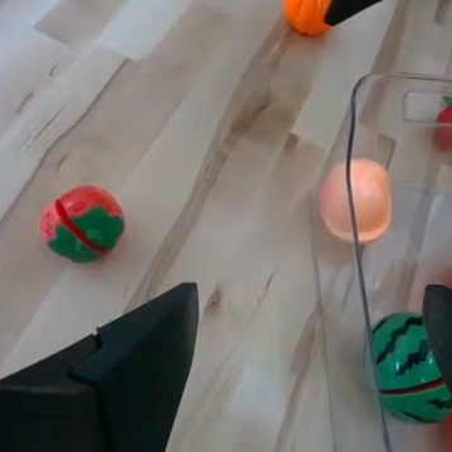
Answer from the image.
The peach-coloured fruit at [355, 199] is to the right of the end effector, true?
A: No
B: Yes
B: Yes
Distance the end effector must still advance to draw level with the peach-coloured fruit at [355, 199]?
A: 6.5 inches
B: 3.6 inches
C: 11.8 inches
A: 6.5 inches
